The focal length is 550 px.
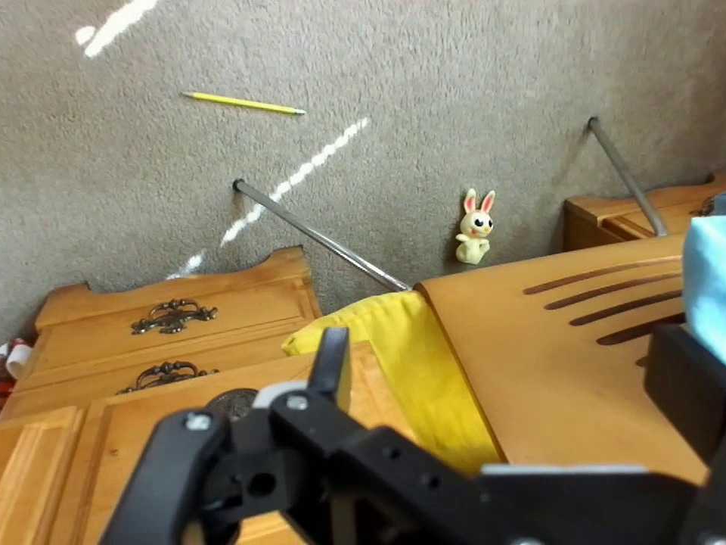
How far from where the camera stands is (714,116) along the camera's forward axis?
993 mm

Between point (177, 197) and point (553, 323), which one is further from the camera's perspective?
point (177, 197)

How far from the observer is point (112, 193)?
788mm

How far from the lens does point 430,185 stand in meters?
0.89

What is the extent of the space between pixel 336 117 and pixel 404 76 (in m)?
0.12

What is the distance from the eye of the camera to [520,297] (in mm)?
454

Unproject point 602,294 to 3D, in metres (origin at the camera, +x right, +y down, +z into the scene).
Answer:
(0.187, 0.017, 0.422)

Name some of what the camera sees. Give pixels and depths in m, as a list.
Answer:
- wooden chair (538, 364): 0.353 m
- toy rabbit (473, 227): 0.919 m

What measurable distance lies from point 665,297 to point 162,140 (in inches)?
25.58

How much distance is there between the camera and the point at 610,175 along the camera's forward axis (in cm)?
98.3

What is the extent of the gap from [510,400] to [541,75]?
694 mm

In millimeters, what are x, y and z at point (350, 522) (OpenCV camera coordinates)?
(-2, 44, 98)

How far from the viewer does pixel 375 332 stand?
19.57 inches

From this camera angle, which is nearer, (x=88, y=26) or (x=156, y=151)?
(x=88, y=26)

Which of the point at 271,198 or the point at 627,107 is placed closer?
the point at 271,198

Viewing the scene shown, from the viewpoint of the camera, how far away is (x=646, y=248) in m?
0.49

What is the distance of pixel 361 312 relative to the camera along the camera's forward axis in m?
0.51

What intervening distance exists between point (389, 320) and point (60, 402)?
37.6 cm
